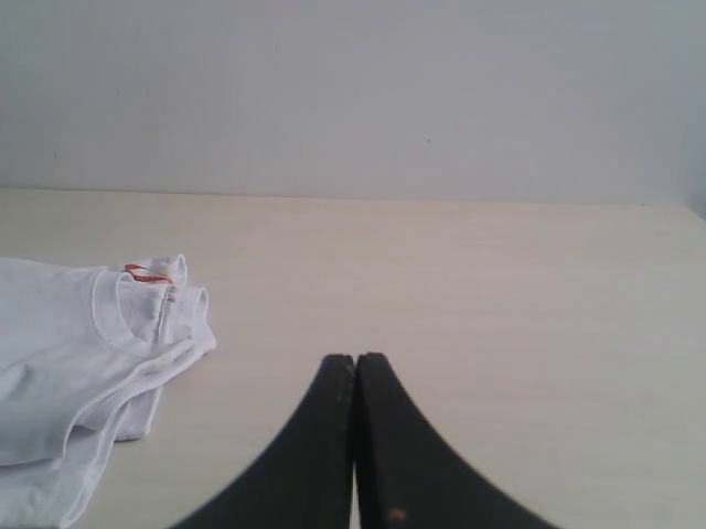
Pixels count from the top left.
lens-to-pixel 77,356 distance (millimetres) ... 411
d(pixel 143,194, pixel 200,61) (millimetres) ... 184
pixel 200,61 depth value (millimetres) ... 611
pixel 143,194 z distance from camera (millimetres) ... 685
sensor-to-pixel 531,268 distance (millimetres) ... 547
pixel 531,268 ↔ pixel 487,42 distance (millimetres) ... 247
